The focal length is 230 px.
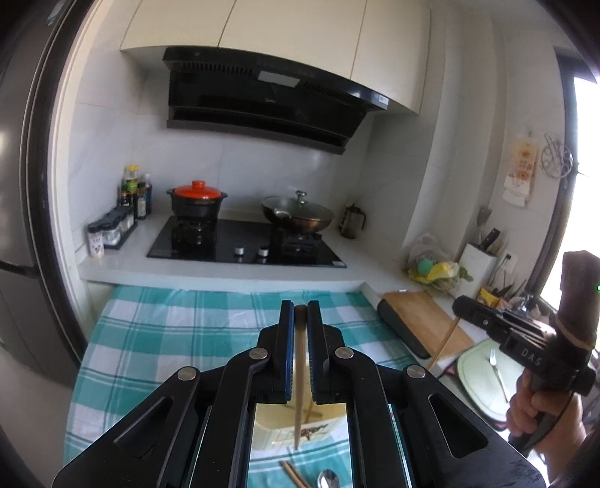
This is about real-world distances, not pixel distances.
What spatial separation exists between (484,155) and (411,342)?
817mm

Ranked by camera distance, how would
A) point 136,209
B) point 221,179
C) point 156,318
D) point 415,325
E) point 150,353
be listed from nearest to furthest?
1. point 150,353
2. point 156,318
3. point 415,325
4. point 136,209
5. point 221,179

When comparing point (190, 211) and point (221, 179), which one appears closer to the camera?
point (190, 211)

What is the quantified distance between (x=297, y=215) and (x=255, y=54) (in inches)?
24.38

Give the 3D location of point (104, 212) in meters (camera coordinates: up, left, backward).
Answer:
(0.142, 0.768, -0.671)

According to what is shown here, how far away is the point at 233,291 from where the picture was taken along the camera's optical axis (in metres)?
0.70

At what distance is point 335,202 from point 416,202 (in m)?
0.52

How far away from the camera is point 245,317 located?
2.007 feet

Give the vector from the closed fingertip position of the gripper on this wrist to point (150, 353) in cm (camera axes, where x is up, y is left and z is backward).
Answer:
(-20.3, 33.4, -27.9)

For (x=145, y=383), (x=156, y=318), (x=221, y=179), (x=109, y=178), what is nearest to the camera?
(x=145, y=383)

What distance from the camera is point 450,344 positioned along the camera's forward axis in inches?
20.75

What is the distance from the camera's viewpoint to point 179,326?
515mm

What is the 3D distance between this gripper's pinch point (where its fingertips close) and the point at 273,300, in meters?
0.60

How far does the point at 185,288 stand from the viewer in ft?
2.10

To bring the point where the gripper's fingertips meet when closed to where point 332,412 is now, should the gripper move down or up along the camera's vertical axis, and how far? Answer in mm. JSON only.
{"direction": "down", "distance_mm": 235}

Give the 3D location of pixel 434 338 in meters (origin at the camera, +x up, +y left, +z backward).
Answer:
(-0.260, -0.394, -0.550)

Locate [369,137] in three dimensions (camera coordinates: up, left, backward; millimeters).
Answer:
(646, -414, -1194)

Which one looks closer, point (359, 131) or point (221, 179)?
point (221, 179)

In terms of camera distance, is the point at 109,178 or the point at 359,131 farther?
the point at 359,131

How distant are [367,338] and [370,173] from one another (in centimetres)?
89.8

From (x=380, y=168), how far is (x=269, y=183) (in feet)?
1.93

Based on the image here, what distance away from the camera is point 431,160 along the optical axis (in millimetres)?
809

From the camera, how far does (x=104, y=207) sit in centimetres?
67.0

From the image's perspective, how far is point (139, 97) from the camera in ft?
2.37

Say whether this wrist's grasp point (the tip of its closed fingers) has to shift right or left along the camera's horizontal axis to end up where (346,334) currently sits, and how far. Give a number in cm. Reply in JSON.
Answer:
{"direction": "right", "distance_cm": 14.1}

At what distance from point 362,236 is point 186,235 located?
88.5cm

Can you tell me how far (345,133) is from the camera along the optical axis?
3.324ft
